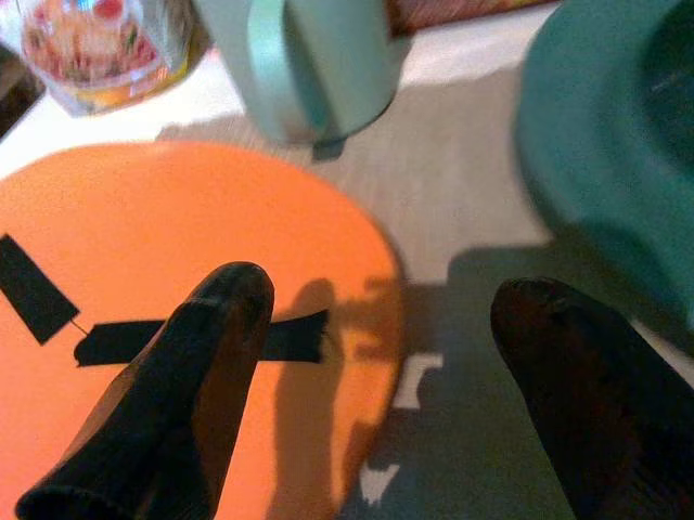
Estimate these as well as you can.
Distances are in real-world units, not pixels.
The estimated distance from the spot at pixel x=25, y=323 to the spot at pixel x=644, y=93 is two hundred forty-one millimetres.
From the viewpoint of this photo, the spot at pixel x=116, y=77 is two hundred sixty-four millimetres away.
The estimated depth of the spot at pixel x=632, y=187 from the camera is one hundred twenty millimetres.
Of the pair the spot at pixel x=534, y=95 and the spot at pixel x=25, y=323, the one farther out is the spot at pixel x=25, y=323.
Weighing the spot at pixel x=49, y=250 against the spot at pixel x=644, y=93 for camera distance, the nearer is the spot at pixel x=644, y=93.
